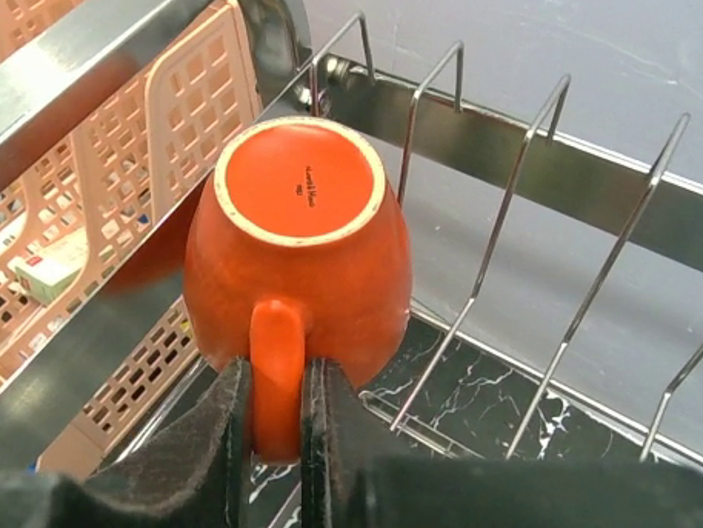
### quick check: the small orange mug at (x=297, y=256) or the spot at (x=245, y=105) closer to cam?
That's the small orange mug at (x=297, y=256).

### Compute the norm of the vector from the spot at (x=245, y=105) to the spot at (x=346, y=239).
I'd say 14 inches.

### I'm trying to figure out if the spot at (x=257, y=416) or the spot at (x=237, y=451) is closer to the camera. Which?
I'd say the spot at (x=237, y=451).

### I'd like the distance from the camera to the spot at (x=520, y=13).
Close to 14 inches.

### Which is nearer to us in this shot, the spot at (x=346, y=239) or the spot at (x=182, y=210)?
The spot at (x=346, y=239) is in front.

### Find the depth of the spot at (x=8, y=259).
It's roughly 20 inches from the lens.

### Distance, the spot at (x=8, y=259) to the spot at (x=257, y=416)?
Just about 19 inches.

